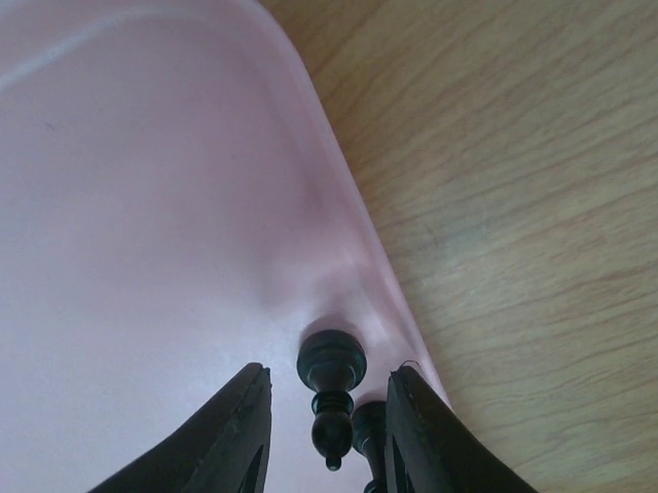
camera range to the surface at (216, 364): 11.9 cm
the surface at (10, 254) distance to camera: 10.4 cm
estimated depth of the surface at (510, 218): 10.4 cm
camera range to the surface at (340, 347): 11.0 cm
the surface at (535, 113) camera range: 9.4 cm
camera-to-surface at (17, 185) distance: 9.7 cm
